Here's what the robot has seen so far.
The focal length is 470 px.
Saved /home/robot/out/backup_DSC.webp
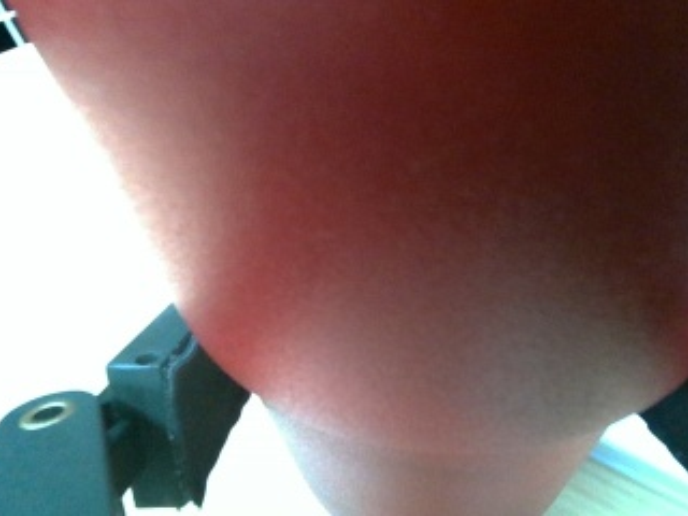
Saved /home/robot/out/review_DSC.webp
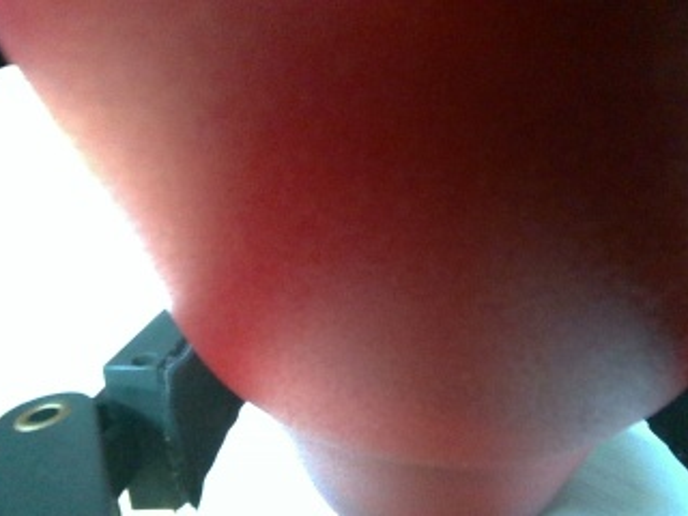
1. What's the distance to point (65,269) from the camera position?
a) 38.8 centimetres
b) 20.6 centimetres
b
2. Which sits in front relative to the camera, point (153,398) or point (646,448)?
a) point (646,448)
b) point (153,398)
b
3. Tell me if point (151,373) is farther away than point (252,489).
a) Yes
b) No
b
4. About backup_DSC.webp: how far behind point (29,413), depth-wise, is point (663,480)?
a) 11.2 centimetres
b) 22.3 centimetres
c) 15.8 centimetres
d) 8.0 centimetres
d
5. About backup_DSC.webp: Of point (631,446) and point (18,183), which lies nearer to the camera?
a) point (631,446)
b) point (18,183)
a
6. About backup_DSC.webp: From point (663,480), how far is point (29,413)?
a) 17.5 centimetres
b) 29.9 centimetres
a
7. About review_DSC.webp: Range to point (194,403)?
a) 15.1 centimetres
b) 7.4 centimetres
b
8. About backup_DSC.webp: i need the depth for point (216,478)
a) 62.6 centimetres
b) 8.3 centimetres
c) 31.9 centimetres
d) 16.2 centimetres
d
